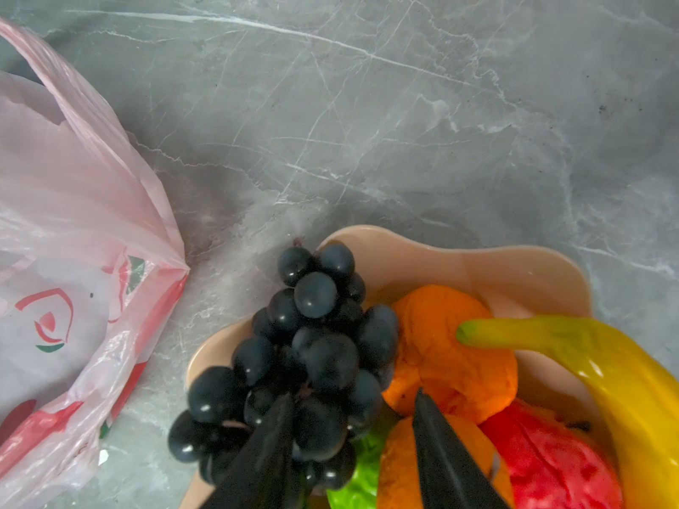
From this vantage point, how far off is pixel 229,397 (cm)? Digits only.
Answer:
11.8
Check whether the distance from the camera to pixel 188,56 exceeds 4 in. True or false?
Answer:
True
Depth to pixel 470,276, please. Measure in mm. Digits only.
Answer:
146
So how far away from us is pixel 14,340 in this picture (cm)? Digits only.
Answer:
24.3
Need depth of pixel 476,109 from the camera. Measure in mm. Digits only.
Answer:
196
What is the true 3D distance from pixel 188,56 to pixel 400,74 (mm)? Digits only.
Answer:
172
